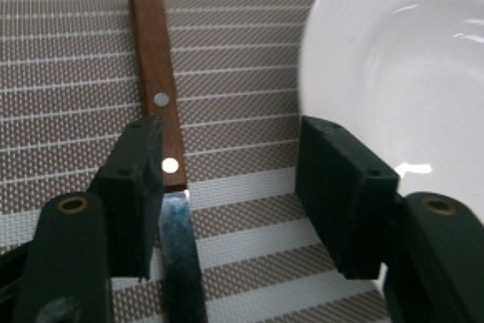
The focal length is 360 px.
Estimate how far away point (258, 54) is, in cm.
18.3
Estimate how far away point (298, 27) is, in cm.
19.6
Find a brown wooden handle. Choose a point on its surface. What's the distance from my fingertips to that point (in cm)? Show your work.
Where the fingertips would meet: pixel (227, 160), depth ≈ 11.2 cm
Brown wooden handle: pixel (158, 82), depth ≈ 15.6 cm
Forward = object depth - fingertip depth = 15.6 - 11.2 = 4.4 cm
Right of the fingertips ≈ -2.5 cm
Down from the fingertips ≈ -3.1 cm
Distance = √(forward² + right² + down²) = √(4.4² + (-2.5)² + (-3.1)²) = 5.9 cm
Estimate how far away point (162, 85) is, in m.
0.156
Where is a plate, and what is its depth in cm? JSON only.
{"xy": [424, 65], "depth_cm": 18.8}
